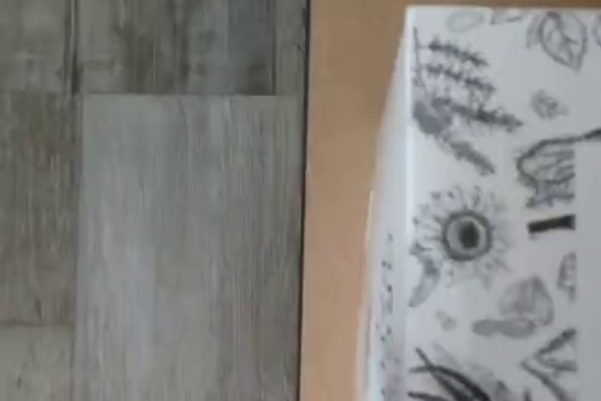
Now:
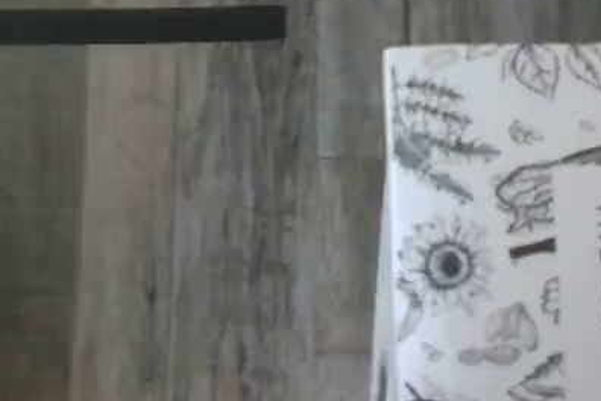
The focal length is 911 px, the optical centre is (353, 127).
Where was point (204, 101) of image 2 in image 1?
out of view
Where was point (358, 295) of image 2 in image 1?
[1, 256]
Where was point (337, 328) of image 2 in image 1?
out of view
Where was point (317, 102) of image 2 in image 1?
out of view
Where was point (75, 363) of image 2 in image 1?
out of view
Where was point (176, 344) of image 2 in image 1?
out of view
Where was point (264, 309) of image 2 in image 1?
out of view
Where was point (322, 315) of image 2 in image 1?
out of view
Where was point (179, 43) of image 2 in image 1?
out of view
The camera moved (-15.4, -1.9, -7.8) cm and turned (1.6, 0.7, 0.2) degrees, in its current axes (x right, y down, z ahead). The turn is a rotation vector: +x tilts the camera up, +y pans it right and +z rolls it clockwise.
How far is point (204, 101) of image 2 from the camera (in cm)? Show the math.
Same point in image 1: out of view, so can't triangulate
Estimated depth ≈ 47.1 cm
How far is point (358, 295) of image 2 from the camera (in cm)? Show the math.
Same point in image 1: (1, 256)
Lens distortion: small
Corrected for the turn = (1, 256) rotated by (-1.6, -0.7, -0.2) degrees = (-13, 284)
Disparity in x = -13 − 358 = -371 px
Pixels from centre = -13 − 353 = -366 px
Depth = (focal length × move right − pixels from centre × move ahead) / disparity = (911 × (-15.4) − (-366) × (-7.8)) / (-371) = (-14029.4 − 2854.8) / (-371) = -16884.2 / (-371) = 45.5 cm
